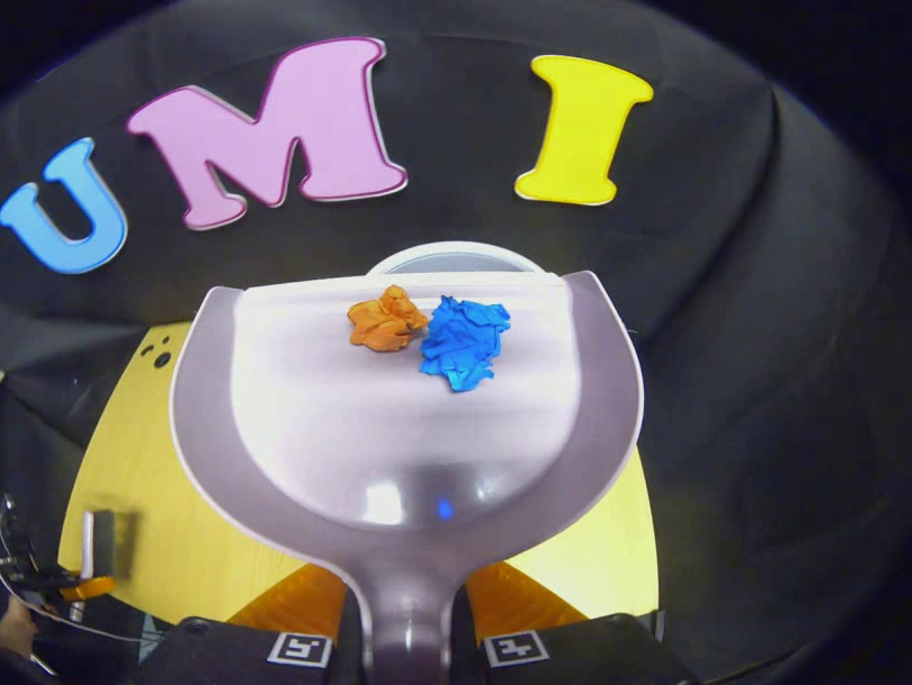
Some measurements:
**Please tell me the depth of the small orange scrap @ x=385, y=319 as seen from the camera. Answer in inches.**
6.5 inches

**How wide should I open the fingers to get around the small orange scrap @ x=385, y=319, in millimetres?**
36 millimetres

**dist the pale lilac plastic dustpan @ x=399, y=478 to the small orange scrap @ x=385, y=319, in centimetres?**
8.2 centimetres

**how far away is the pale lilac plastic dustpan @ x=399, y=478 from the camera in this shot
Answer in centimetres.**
14.6 centimetres

